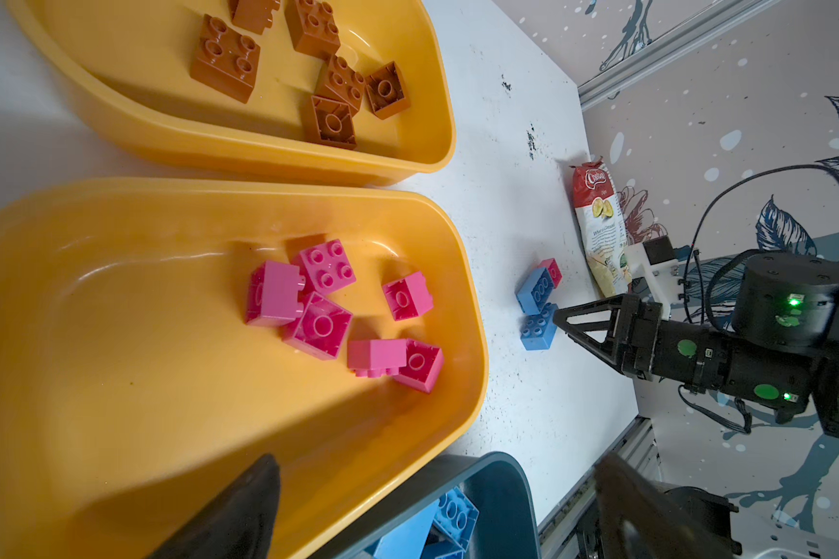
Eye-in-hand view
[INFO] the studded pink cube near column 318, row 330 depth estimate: 21.5cm.
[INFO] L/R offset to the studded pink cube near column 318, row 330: Left 7.8cm.
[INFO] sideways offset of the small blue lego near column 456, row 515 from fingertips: Right 1.7cm.
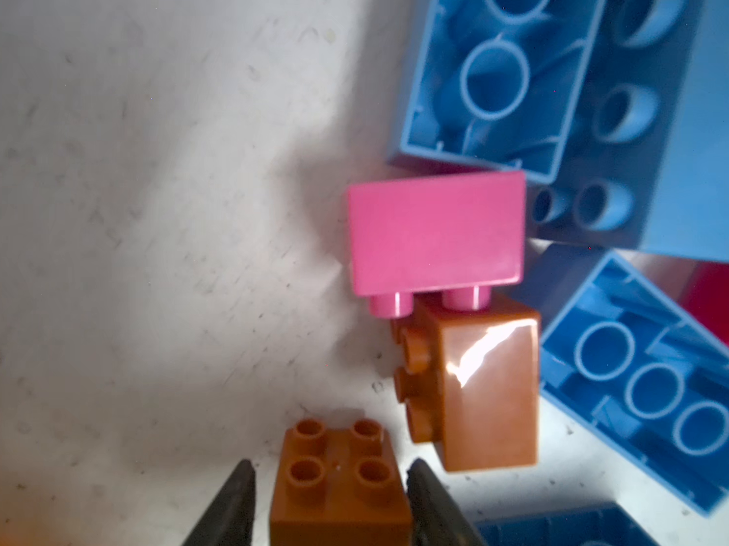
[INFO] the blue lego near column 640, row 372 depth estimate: 7.6cm.
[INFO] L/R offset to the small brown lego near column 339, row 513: Right 0.2cm.
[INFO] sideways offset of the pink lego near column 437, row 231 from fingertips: Right 2.0cm.
